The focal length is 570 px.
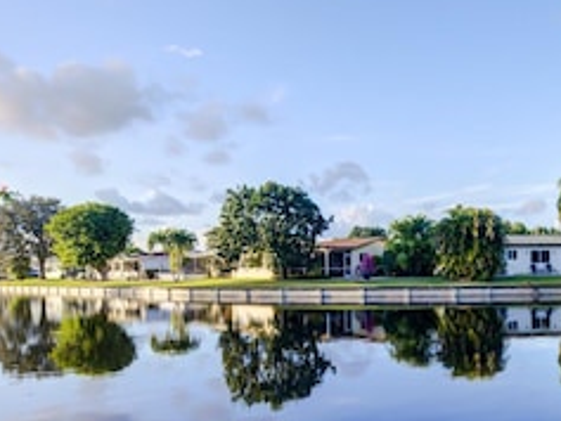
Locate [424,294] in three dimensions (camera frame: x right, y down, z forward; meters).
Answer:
(9.42, 5.50, 34.92)

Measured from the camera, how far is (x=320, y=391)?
11957 millimetres

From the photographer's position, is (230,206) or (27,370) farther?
(230,206)

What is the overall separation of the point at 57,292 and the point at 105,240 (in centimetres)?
905

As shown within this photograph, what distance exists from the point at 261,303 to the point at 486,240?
16334 millimetres

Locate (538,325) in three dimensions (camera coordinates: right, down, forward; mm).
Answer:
(10833, 4821, 21951)

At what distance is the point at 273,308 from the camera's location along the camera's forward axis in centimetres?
3556

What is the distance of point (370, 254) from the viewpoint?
53006 millimetres

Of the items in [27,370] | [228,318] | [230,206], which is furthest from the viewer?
[230,206]

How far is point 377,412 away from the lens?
9.93 m

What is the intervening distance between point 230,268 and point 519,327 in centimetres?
4327

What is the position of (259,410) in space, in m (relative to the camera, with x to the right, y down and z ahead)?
(-0.33, 3.84, 10.53)

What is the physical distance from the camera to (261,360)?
16239 mm

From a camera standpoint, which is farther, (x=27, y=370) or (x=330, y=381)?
(x=27, y=370)

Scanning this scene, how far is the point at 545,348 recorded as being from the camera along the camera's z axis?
15915mm

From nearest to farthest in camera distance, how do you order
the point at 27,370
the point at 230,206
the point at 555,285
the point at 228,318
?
1. the point at 27,370
2. the point at 228,318
3. the point at 555,285
4. the point at 230,206

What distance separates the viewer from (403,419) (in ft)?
30.6

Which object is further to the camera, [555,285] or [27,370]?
[555,285]

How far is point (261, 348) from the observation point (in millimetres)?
18605

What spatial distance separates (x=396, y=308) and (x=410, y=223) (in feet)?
58.4

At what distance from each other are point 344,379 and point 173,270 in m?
61.0

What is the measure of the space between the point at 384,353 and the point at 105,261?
6175 centimetres

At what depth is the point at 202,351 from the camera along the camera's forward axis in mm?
18410
